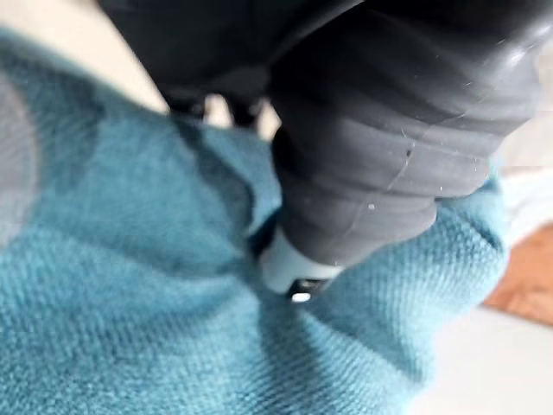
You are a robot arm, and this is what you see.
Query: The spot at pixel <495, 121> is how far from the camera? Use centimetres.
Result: Roughly 5.6 centimetres.
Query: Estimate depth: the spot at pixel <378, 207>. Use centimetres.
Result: The spot at pixel <378, 207> sits about 6.6 centimetres away.
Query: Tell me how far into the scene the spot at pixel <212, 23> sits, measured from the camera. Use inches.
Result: Roughly 2.9 inches from the viewpoint.
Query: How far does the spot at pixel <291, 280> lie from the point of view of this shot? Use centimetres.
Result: About 8.5 centimetres.
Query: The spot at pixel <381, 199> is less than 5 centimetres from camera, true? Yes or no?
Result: no
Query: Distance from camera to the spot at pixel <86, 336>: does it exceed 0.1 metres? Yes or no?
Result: no
